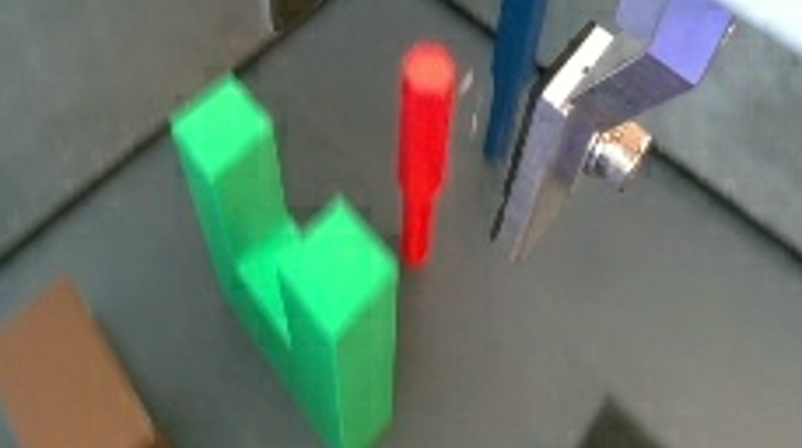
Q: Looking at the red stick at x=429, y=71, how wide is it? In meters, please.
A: roughly 0.020 m
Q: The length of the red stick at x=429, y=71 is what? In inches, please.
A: I'd guess 3.8 in.
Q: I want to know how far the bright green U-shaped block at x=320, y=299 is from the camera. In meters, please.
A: Looks like 0.180 m.
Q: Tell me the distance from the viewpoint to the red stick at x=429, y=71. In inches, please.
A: About 9.1 in.
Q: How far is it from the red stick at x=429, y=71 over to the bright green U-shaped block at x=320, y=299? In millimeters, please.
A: Looks like 93 mm.
